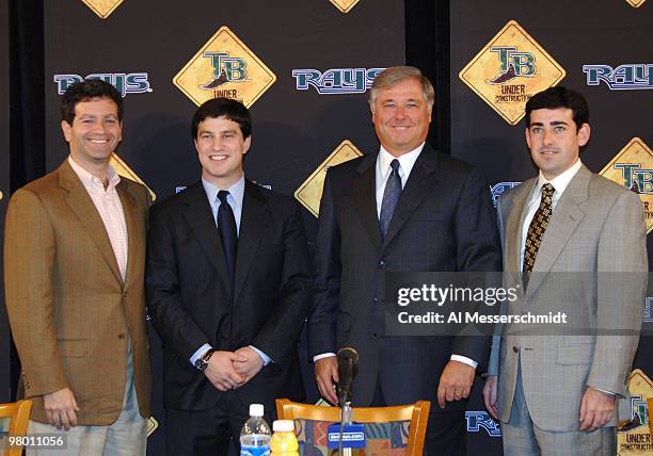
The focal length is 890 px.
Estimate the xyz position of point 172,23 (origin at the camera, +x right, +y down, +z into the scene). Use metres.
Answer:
(-0.72, -0.96, 4.17)

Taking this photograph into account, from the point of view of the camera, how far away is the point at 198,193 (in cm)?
351

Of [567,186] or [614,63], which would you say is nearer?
[567,186]

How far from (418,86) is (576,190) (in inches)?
28.5

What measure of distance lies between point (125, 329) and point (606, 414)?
1744 millimetres

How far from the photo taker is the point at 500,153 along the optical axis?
13.5 feet

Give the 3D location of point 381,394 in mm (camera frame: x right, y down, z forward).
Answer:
(204, 619, 3305)

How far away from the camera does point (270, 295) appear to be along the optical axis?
3.45m

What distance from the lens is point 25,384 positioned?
323cm

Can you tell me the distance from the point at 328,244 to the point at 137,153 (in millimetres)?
1211

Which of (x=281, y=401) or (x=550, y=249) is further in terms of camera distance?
(x=550, y=249)

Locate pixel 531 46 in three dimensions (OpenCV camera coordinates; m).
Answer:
(0.95, -0.84, 4.12)

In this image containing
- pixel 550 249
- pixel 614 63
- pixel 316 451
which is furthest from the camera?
pixel 614 63

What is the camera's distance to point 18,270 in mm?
3166

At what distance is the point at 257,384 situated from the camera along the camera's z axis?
335 centimetres

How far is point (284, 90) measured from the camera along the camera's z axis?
4.15 metres

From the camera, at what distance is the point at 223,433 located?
3363 mm

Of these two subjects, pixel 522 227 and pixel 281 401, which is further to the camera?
pixel 522 227

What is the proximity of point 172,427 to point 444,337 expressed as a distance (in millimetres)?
1090

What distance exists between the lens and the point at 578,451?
3.08 m

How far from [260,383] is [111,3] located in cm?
198

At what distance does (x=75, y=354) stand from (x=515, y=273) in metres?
1.63

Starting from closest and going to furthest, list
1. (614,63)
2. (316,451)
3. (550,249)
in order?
(316,451) → (550,249) → (614,63)
